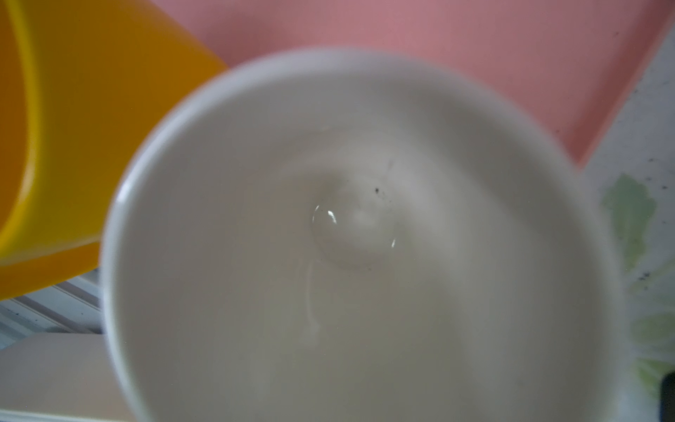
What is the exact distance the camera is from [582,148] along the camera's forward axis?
0.109 m

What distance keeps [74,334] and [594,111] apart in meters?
0.349

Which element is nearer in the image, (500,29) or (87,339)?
(500,29)

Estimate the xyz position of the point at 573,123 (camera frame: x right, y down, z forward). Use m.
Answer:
(0.115, -0.045, 0.112)

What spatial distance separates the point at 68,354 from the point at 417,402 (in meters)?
0.221

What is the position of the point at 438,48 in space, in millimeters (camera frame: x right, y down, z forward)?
(52, -79, 114)

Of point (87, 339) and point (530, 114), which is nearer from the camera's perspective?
point (530, 114)

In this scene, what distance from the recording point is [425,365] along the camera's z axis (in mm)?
82

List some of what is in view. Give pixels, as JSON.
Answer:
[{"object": "white cup", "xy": [365, 237]}]

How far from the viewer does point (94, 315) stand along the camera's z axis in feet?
0.592

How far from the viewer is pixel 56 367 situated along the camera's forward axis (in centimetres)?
14.6

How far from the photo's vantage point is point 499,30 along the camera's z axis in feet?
0.360

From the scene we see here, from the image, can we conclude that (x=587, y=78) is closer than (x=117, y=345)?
No

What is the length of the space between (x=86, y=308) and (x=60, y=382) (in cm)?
6.2

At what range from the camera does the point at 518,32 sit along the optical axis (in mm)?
109

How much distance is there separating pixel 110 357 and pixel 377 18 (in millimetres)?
241

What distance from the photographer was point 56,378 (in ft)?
0.447

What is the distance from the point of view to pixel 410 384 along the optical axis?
0.079 m
